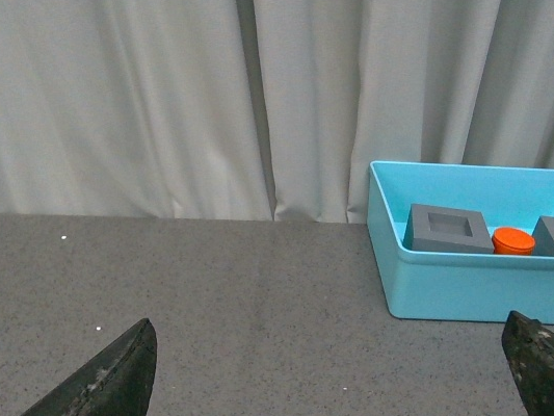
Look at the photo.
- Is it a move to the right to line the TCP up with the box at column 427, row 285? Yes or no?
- yes
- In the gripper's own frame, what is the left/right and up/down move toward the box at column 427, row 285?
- Right: 0.146 m, down: 0.190 m.
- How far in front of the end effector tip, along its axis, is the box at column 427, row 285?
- 0.295 m.
